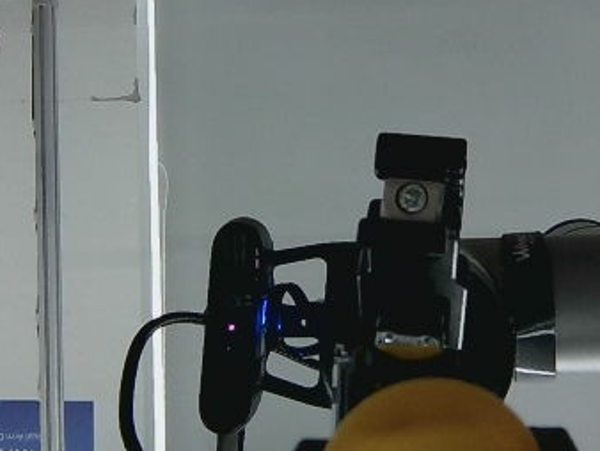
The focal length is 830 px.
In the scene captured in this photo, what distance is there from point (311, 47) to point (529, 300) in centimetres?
215.5

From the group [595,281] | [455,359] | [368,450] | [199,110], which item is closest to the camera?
[368,450]

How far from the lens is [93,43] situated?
2.60 meters

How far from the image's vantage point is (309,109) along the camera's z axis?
250.6 cm

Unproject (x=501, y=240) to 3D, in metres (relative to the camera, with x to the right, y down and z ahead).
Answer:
(0.108, 0.008, 0.439)

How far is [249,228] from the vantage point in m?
0.35

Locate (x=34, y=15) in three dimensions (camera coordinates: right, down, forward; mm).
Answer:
(-442, -352, 1401)

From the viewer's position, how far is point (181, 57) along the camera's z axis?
2564mm

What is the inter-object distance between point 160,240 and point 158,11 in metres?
0.71

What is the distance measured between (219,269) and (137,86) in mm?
2329

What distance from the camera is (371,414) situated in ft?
0.46

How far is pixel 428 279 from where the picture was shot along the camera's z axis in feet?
0.81

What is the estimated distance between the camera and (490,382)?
0.30 m

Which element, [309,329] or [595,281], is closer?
[309,329]

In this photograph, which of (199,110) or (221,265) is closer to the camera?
(221,265)

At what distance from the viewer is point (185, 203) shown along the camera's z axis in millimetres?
2599

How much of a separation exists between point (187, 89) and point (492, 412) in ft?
8.21

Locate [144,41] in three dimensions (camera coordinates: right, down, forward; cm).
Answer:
(-47.8, -56.8, 256.9)

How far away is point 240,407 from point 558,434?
0.22 metres

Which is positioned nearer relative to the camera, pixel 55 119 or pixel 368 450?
pixel 368 450

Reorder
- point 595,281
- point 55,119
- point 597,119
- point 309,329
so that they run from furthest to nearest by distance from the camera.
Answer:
point 597,119
point 55,119
point 595,281
point 309,329

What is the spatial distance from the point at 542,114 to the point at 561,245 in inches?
81.41

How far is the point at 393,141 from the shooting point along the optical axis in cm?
24.3
